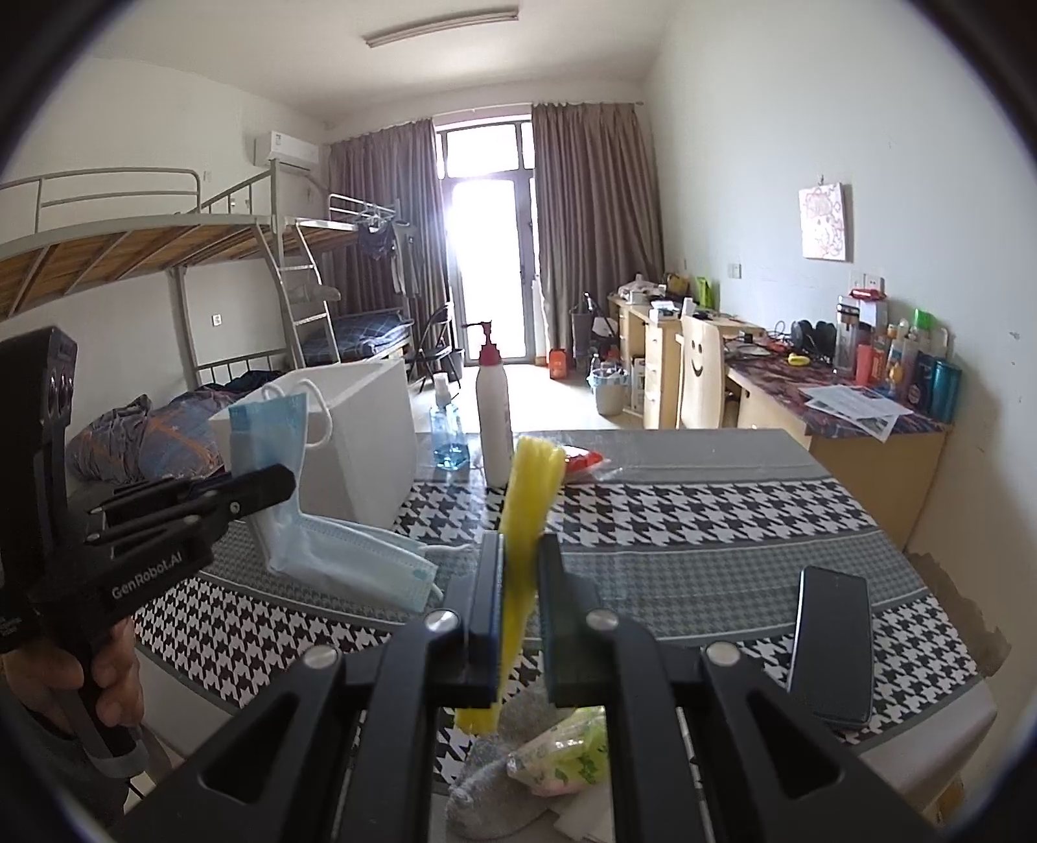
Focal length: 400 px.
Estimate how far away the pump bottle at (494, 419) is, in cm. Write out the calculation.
True size ≈ 18.2 cm
Opposite edges: (487, 338), (500, 488)
Apparent size = √((500 - 487)² + (488 - 338)²) = 151 px
Distance = focal length · true size / apparent size = 400 · 18.2 / 151 = 48.2 cm
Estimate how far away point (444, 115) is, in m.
3.001
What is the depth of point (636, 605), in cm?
29.9
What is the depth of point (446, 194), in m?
3.464
